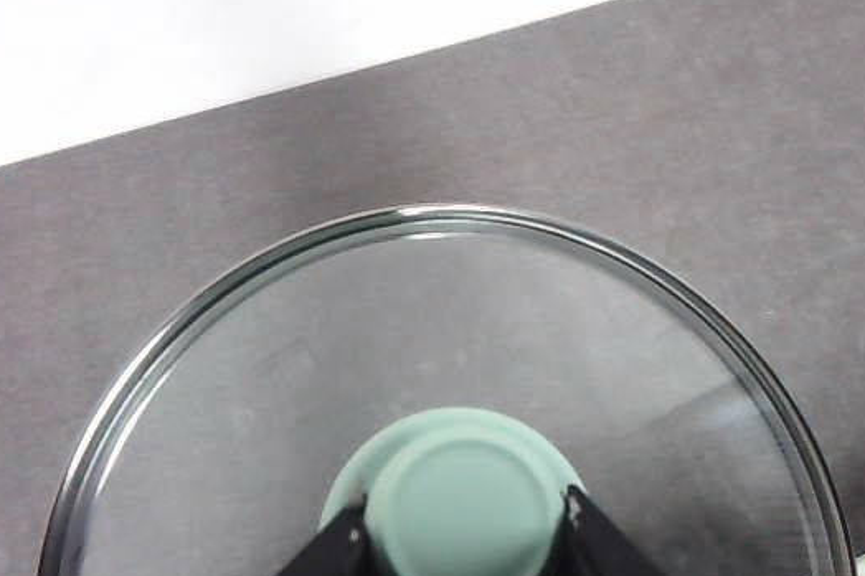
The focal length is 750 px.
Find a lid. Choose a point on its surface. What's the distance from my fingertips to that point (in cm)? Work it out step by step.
Where the fingertips would meet: pixel (472, 515), depth: about 12.3 cm
Lid: pixel (165, 540), depth: about 35.9 cm
Ahead = object depth - fingertip depth = 35.9 - 12.3 = 23.6 cm
Right of the fingertips: about -14.4 cm
Down from the fingertips: about 6.8 cm
Distance = sqrt(ahead^2 + right^2 + down^2) = sqrt(23.6^2 + (-14.4)^2 + 6.8^2) = 28.5 cm
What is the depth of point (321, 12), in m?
0.453
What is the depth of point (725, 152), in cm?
46.3
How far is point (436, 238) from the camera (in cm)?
17.5
